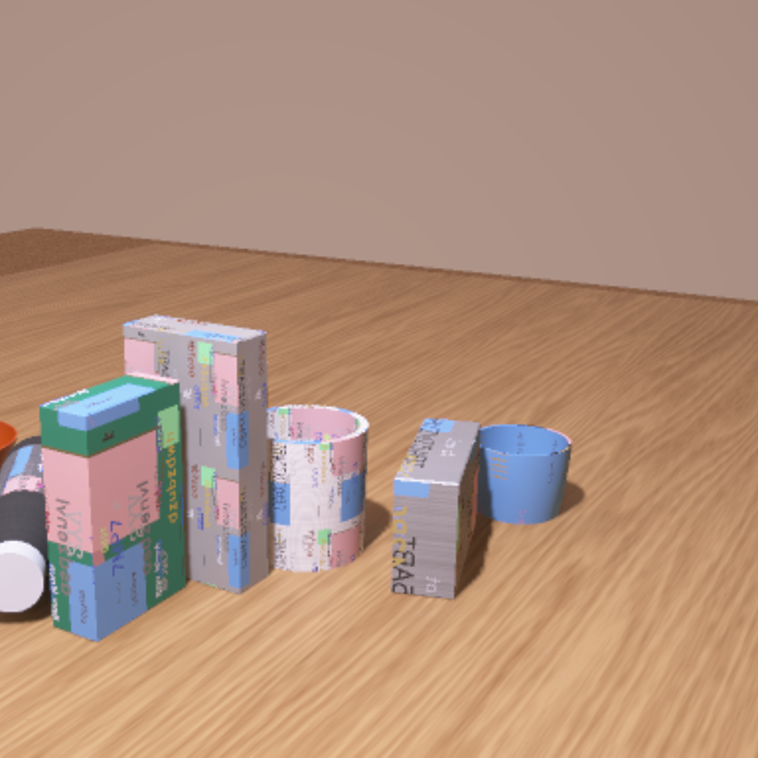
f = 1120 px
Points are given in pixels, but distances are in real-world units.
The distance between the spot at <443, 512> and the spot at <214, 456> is 11.3 centimetres.
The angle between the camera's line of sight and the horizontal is 16°.
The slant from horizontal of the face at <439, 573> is 90°.
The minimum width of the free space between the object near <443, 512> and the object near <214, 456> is 6.3 centimetres.
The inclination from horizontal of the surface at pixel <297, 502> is 89°.
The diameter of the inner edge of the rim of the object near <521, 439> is 5.3 centimetres.
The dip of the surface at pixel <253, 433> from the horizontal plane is 90°.
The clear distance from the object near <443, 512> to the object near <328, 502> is 2.2 centimetres.
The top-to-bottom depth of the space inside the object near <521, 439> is 3.9 centimetres.
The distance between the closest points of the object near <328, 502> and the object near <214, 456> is 0.9 centimetres.
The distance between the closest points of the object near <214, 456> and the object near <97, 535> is 0.8 centimetres.
